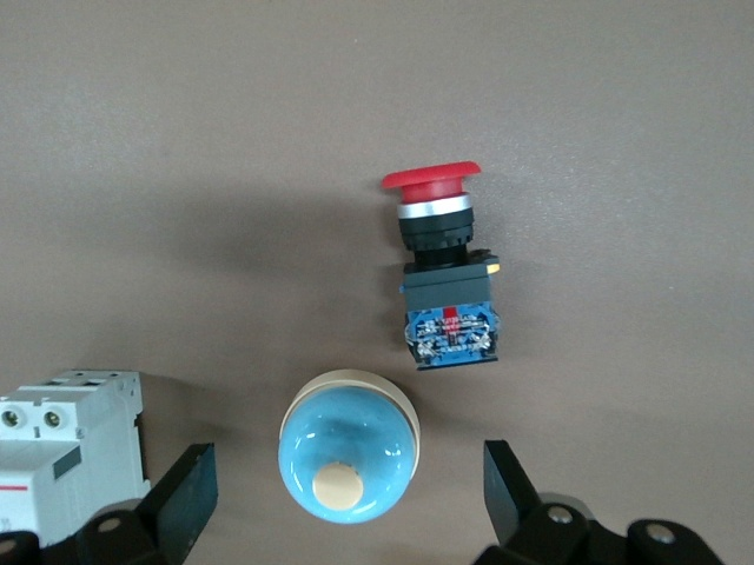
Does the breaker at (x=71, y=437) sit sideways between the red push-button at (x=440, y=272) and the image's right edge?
no

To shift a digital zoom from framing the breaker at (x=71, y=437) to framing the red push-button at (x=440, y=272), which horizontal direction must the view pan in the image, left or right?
right

